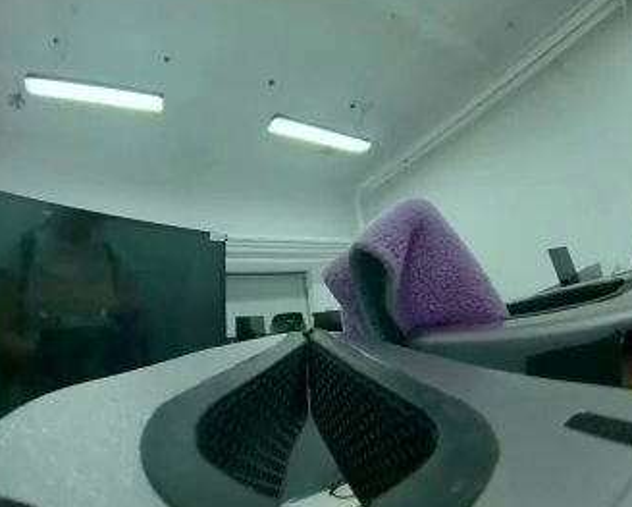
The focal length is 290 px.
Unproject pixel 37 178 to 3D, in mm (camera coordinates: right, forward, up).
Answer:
(-3160, 2436, 691)

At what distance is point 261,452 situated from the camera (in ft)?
0.28

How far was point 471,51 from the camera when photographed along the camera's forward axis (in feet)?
8.06

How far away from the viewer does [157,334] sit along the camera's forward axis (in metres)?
0.31

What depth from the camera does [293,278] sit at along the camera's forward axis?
13.741 ft

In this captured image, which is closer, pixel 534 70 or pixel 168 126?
pixel 534 70

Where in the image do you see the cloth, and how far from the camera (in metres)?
(421, 272), 0.115 metres

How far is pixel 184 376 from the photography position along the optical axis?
79 mm

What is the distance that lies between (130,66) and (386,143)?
3375 millimetres

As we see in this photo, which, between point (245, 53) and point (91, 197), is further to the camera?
point (91, 197)

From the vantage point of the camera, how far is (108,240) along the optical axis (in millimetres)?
285

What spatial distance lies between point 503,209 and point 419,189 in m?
1.10

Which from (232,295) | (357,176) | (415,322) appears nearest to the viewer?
(415,322)

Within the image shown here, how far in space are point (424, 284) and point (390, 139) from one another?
4.17 m

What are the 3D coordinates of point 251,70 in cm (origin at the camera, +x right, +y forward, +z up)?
(-64.2, 247.6, 180.6)

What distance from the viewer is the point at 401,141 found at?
3.67m

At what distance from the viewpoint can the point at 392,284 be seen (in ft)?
0.36

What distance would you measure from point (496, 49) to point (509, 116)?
0.85 metres
